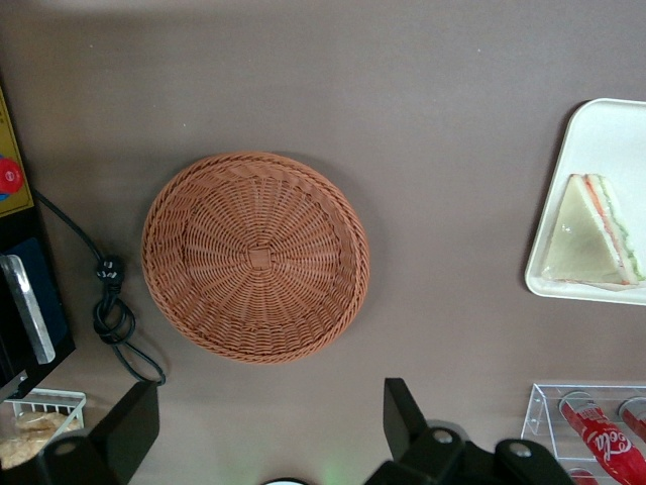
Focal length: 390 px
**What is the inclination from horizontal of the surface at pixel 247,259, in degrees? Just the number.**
2

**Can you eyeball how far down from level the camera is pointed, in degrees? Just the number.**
70

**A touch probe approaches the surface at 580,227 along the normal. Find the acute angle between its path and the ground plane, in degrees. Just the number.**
10

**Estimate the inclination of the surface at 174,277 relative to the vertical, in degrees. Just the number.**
33

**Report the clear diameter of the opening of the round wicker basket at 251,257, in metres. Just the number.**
0.273

